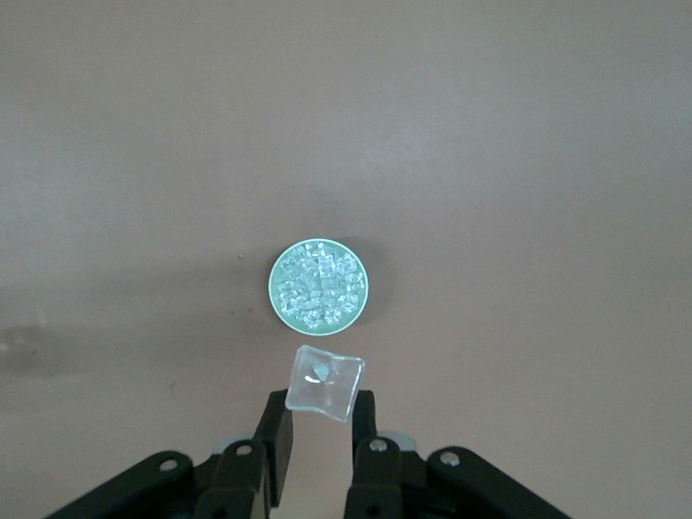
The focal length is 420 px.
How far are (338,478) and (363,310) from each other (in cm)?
28.3

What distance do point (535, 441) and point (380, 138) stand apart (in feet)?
1.757

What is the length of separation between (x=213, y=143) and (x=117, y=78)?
6.08 inches

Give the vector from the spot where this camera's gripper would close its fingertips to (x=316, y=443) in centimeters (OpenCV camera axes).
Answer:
(-4.0, 23.0, 49.6)

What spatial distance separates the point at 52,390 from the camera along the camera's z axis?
2.095 ft

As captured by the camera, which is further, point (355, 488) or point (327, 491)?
point (327, 491)

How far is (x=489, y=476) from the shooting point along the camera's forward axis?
0.101 m

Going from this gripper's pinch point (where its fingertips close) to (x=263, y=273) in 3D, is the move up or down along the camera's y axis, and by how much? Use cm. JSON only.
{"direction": "up", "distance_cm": 4.2}

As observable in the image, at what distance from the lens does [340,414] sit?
161 millimetres

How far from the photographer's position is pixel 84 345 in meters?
0.628

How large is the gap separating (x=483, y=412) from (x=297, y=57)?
23.47 inches

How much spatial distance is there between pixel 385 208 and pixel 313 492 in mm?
470

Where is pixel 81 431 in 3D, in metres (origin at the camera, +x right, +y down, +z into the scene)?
(-0.419, 0.268, 0.650)

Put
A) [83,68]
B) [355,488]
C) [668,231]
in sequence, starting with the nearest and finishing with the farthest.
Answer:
[355,488] → [83,68] → [668,231]

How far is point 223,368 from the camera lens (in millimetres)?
638

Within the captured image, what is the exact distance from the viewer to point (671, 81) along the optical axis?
0.582 metres

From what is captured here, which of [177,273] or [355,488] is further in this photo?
[177,273]

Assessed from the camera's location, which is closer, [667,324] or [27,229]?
[27,229]

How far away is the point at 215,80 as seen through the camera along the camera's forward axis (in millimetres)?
571

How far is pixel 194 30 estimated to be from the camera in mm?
560

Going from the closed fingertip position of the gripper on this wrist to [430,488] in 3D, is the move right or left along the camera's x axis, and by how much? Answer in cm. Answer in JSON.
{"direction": "right", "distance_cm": 3.2}

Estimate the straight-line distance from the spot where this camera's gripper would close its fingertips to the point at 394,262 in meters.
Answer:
0.462

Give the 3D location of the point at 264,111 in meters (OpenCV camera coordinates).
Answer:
(-0.116, -0.207, 0.579)

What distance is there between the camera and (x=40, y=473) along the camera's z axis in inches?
25.99

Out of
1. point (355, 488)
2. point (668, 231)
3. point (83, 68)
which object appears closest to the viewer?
point (355, 488)

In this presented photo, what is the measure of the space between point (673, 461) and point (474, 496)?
0.816 m

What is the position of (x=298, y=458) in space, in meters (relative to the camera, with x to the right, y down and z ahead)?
(-0.079, 0.315, 0.663)
